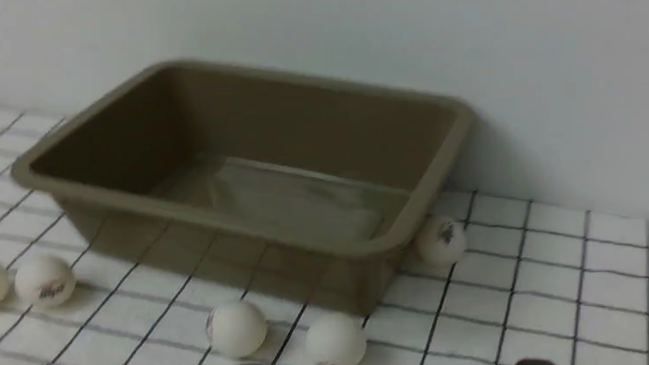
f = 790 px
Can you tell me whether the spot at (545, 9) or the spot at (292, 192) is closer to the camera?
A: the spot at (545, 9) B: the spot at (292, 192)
A
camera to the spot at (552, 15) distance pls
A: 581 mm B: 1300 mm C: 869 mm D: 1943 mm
A
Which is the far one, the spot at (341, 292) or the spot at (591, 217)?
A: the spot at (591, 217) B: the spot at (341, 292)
A
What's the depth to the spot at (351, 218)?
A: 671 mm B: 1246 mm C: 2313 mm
A
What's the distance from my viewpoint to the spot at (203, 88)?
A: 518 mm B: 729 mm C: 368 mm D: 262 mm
B
